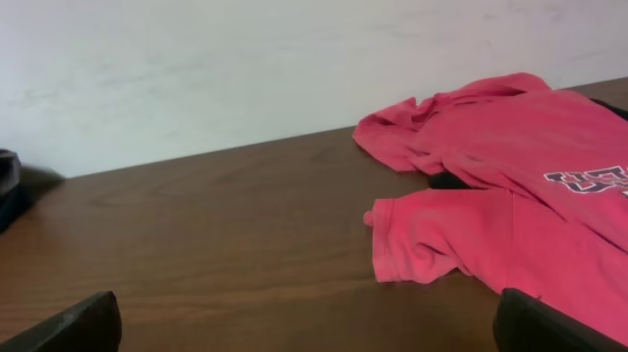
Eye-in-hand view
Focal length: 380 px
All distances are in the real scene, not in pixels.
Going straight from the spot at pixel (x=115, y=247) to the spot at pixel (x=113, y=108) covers 256 millimeters.
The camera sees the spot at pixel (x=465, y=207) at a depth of 339 millimeters.
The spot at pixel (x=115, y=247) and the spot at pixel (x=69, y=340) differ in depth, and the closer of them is the spot at pixel (x=69, y=340).
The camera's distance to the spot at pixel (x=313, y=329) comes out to 295 millimeters.
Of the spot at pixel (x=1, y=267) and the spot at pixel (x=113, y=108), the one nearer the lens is the spot at pixel (x=1, y=267).
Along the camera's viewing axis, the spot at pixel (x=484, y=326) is 272 millimeters out.
